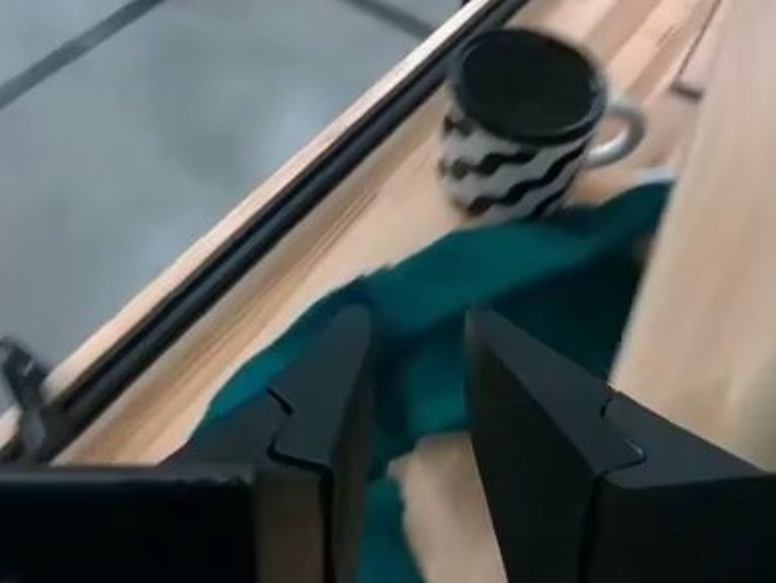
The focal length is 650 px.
Operator: Euclidean distance, fingertips → the green cloth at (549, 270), in millimetres? No need to be exact. Spell it out.
Robot: two hundred eighty-eight millimetres
